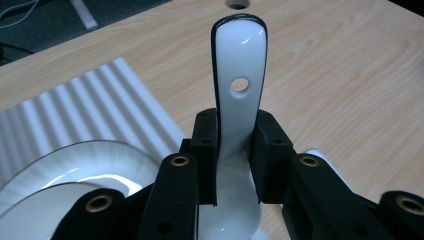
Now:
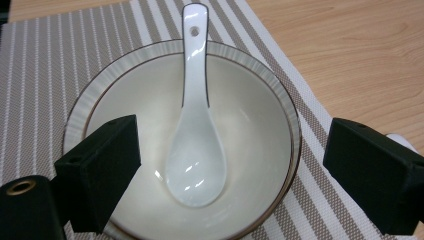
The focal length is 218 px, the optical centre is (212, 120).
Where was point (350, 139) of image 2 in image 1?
on the gripper
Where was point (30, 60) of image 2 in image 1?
out of view
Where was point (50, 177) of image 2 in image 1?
out of view
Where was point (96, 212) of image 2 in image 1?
on the gripper
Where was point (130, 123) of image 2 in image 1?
on the gripper
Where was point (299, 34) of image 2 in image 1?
[185, 96]
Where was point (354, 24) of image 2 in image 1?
hidden
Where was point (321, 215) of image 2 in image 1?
out of view
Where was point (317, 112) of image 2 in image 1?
hidden
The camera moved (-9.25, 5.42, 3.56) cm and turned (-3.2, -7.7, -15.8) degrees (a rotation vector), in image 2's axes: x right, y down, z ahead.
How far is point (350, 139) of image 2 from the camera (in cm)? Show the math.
Match in image 1: it moves with the camera, so can't triangulate
Depth ≈ 8.0 cm
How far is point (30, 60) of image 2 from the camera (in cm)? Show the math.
Match in image 1: out of view, so can't triangulate
Depth ≈ 24.0 cm
